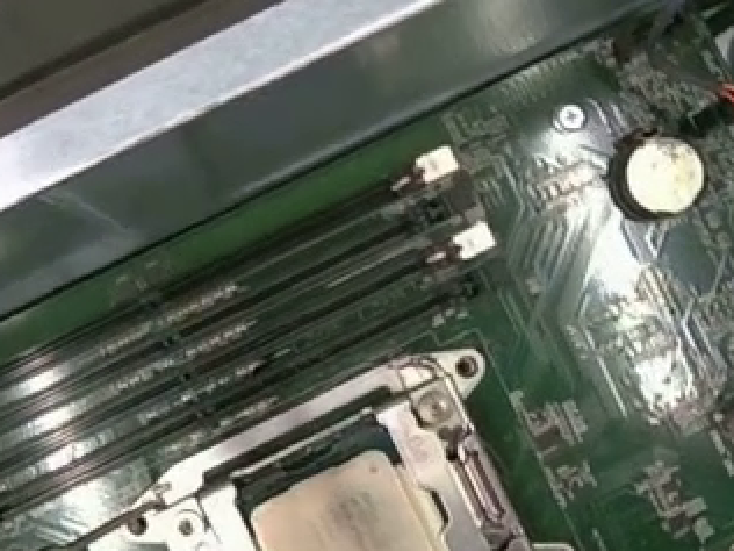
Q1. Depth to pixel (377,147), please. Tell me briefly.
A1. Pixel (377,147) has a depth from the camera of 238 mm.

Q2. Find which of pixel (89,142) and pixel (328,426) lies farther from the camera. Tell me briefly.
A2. Comparing how far pixel (89,142) and pixel (328,426) are from the camera, the farther is pixel (328,426).

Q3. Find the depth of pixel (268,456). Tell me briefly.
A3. From where the picture was taken, pixel (268,456) is about 232 mm away.

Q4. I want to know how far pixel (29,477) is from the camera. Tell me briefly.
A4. Seen from the camera, pixel (29,477) lies at a depth of 227 mm.

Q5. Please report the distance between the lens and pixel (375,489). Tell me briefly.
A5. The distance between the lens and pixel (375,489) is 230 mm.

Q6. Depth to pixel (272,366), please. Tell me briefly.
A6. The distance from the camera to pixel (272,366) is 234 mm.

